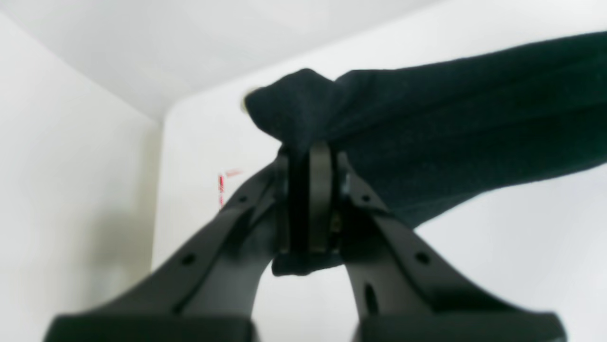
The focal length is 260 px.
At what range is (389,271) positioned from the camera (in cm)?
6.5

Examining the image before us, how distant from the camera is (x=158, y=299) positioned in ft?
0.170

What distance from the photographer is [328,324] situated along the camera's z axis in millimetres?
348

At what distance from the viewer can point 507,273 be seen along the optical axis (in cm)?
29.3

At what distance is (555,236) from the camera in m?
0.287

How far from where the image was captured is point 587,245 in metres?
0.273

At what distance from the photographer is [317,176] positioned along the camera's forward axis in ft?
0.318

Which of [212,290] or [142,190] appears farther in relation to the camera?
[142,190]

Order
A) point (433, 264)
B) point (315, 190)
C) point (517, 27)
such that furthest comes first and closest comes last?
point (517, 27), point (315, 190), point (433, 264)

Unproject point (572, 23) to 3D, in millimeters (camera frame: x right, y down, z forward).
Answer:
(362, -206, 343)

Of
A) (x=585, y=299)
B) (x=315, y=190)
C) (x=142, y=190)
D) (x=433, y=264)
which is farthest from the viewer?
(x=142, y=190)

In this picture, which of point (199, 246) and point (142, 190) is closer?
point (199, 246)

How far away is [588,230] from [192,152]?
2.099 ft

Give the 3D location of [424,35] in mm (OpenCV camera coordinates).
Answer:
(194, -231, 429)

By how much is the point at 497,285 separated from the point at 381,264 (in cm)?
31.6

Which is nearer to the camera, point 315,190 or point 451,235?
point 315,190

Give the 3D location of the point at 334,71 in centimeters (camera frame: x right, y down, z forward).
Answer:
(4.7, -19.1, 48.1)

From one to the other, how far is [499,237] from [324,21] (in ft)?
1.431

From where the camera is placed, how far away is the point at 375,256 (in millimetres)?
73

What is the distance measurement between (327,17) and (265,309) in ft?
1.640

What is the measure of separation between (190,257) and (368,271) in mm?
51

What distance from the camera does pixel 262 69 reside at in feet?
1.863
